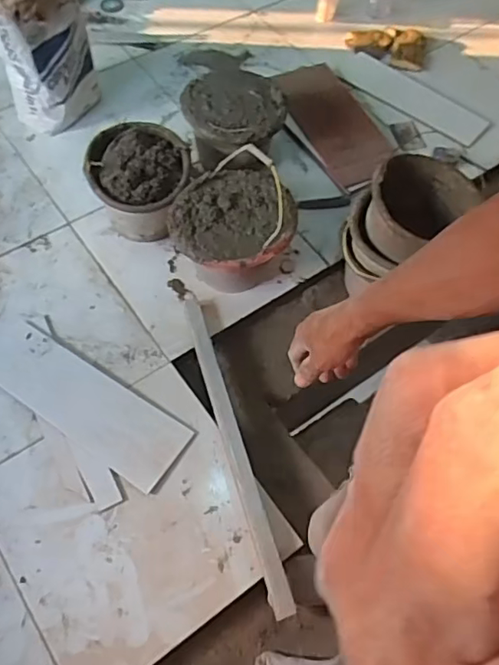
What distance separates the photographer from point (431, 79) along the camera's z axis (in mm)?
1928

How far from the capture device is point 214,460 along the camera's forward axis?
1233 mm

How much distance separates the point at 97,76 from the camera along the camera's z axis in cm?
180.9

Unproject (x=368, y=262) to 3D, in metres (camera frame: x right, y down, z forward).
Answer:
(0.273, -0.162, 1.296)

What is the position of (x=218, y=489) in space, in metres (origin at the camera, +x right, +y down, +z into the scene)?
(-0.066, 0.337, 1.197)

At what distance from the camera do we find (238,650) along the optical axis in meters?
1.108

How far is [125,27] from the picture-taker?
1995mm

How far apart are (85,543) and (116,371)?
389 mm

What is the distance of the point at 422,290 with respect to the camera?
1.617 feet

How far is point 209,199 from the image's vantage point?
52.74 inches

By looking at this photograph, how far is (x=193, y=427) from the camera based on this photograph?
1267mm

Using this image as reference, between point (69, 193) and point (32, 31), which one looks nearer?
point (32, 31)

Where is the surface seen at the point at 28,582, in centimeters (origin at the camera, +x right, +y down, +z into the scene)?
(-43.3, 49.1, 108.6)

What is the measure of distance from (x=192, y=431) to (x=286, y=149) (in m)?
0.968

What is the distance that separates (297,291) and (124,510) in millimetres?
700

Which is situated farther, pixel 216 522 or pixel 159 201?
pixel 159 201

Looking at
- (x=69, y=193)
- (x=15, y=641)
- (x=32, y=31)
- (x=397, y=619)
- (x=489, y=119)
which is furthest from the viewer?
(x=489, y=119)

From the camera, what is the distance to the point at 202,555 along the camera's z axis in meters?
1.138

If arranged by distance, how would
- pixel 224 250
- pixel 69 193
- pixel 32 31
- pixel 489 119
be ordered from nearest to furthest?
pixel 224 250
pixel 32 31
pixel 69 193
pixel 489 119

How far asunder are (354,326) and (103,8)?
6.776ft

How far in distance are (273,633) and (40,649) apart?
1.470 feet

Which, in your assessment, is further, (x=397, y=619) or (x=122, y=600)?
(x=122, y=600)

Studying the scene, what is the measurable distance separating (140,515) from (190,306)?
20.70 inches
